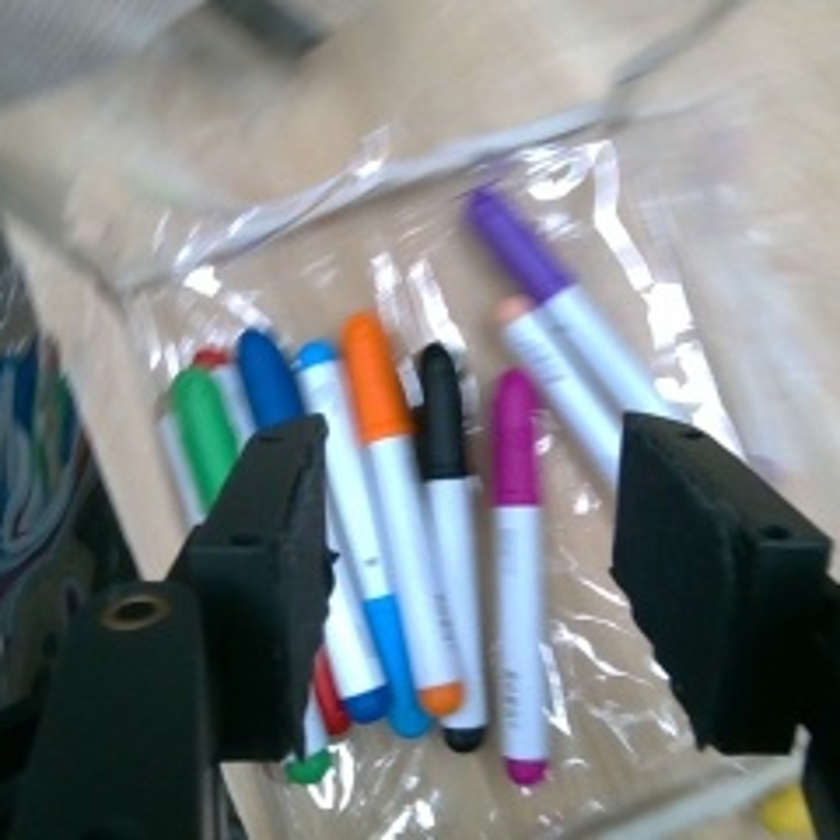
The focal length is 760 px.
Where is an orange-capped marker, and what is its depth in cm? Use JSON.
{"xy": [379, 411], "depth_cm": 25.5}
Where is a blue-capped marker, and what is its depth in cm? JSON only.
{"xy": [271, 393], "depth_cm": 25.5}
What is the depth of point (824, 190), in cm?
28.4
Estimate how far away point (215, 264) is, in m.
0.277
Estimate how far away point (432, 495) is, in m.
0.252
